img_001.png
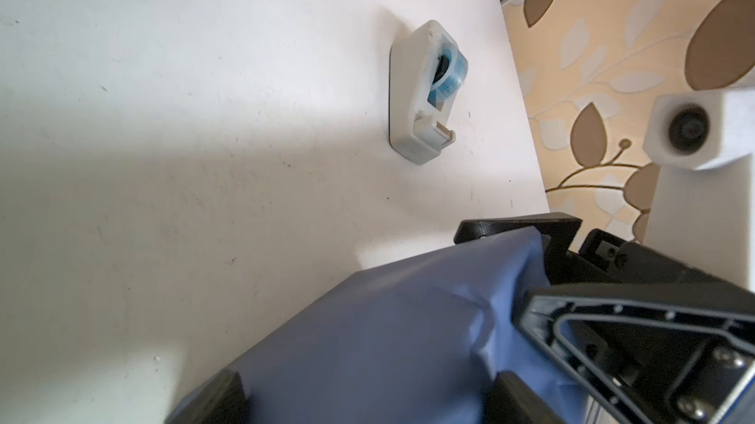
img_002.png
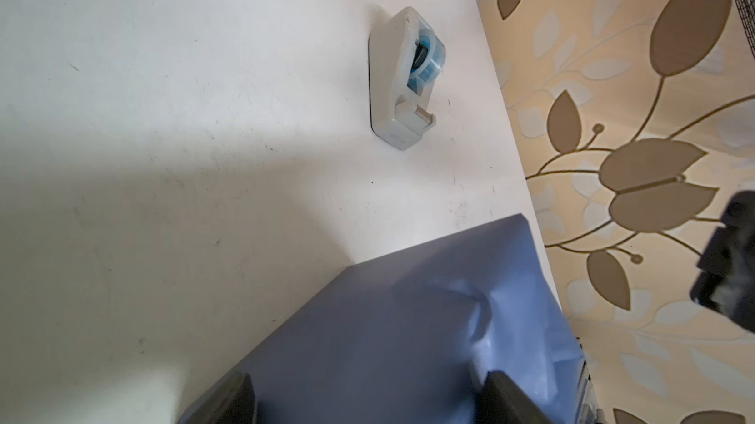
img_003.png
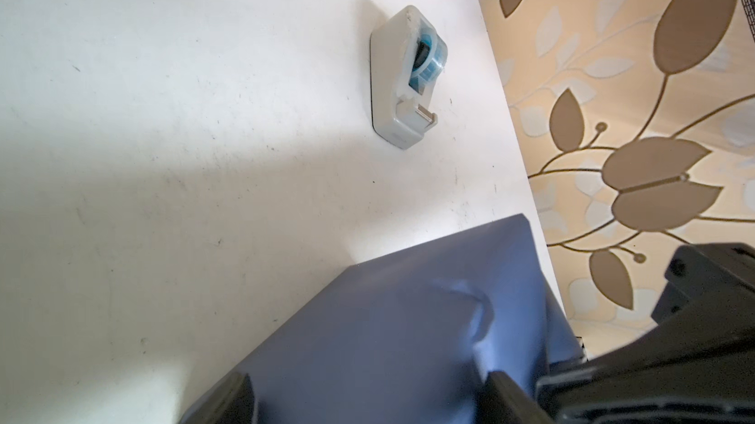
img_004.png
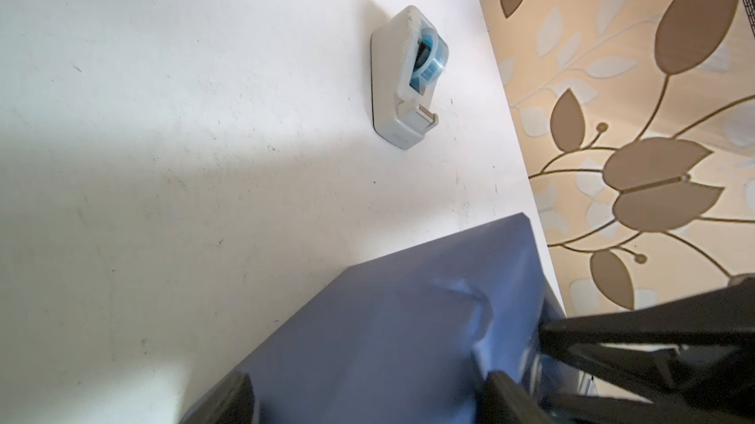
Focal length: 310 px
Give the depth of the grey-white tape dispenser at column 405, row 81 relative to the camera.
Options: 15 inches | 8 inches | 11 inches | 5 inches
11 inches

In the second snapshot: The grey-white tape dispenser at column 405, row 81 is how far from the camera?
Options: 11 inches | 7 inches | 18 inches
11 inches

